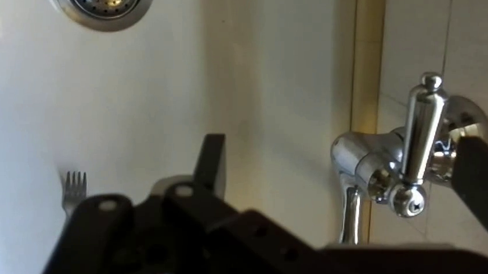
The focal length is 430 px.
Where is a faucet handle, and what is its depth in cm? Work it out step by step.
Pixel: (427, 96)
Edges: (417, 184), (432, 72)
Size in pixels = sqrt((432 - 417)^2 + (184 - 72)^2) = 113 px
Real size: about 6.3 cm
Depth = focal length * real size / size in pixels = 430 * 6.3 / 113 = 24.0 cm
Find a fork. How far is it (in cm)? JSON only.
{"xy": [74, 186], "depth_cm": 55.7}
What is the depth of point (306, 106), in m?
0.496
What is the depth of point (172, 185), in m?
0.116
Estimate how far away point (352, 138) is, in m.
0.296
